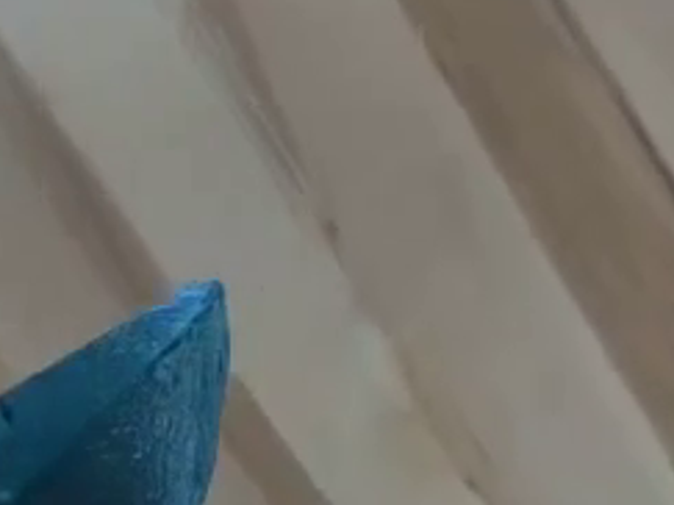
i need the depth for pixel [367, 356]
In cm, please. A rough figure will do. Answer: 25 centimetres
Estimate depth: pixel [420, 217]. In cm, please. A rough figure will do. Answer: 24 centimetres
Distance, pixel [101, 104] to pixel [328, 226] in cm? A rough figure will do. Answer: 6 centimetres
Please tell me the depth of pixel [331, 359] as seen from the camera. In cm, please. A rough figure will do. Answer: 25 centimetres
Compute the depth of pixel [264, 106] in camera coordinates. In cm, please. A rough figure will do. Answer: 23 centimetres
From the camera, how far is pixel [470, 159] in cm? A rough figure will do. Answer: 24 centimetres
Next, the distance between pixel [331, 359] and pixel [264, 106]. In cm, please. A rough figure will do. Answer: 7 centimetres
